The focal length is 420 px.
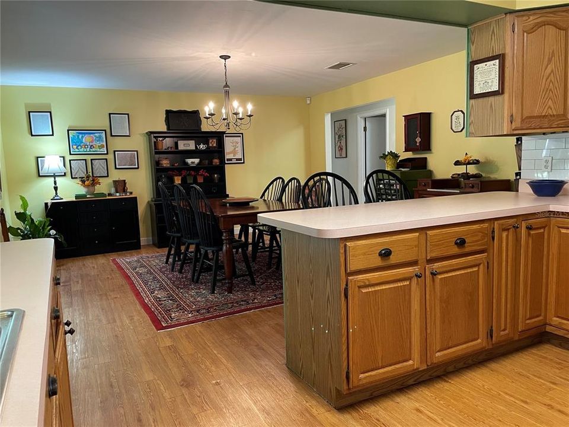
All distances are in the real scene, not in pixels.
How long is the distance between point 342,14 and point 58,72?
3.46 metres

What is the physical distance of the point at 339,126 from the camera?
7.54 m

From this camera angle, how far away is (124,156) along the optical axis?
6.18 metres

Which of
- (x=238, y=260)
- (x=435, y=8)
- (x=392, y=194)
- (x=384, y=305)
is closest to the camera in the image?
(x=384, y=305)

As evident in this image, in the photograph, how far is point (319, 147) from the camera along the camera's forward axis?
7422mm

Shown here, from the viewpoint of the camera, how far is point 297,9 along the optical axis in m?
3.15

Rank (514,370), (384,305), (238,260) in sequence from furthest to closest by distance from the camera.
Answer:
(238,260)
(514,370)
(384,305)

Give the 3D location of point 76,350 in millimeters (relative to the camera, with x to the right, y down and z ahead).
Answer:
(-1324, 874, 2689)

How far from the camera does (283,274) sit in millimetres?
2273

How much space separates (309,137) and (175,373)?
5819mm

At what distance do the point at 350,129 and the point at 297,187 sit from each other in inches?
116

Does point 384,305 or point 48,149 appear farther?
point 48,149

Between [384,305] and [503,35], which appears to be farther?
[503,35]

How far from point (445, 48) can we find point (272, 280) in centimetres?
304

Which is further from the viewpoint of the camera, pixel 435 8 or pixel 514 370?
pixel 435 8

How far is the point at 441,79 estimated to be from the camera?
191 inches

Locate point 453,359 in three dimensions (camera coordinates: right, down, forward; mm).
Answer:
(882, 761, 2199)

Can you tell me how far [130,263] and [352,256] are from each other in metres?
3.95

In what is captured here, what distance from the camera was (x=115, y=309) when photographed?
3.44 m

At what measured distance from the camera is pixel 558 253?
2459 mm

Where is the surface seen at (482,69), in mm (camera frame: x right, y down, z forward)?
(1415, -1029, 3021)

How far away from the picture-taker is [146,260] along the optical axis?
17.2 feet

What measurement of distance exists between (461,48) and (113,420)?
4.59 meters
